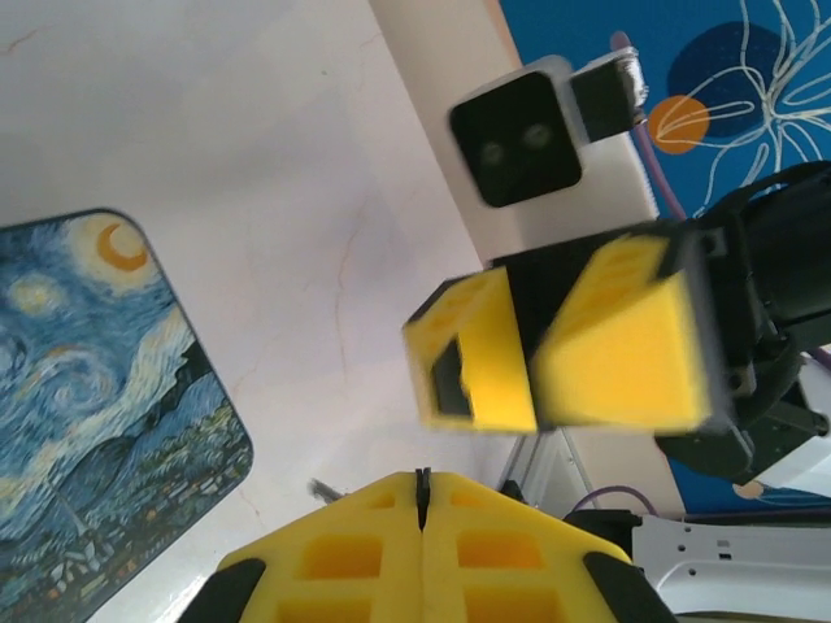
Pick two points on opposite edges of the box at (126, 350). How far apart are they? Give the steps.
Real size: about 13.8 cm
Edges: (126, 217), (126, 583)
Apparent size = 583 - 217 = 366 px
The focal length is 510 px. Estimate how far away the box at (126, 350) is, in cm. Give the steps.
Depth = focal length * real size / apparent size = 510 * 13.8 / 366 = 19.2 cm
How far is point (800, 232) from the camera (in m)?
0.201
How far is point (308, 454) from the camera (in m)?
0.354
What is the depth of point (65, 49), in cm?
28.1
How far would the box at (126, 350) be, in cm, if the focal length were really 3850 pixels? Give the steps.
Depth = focal length * real size / apparent size = 3850 * 13.8 / 366 = 145.2 cm
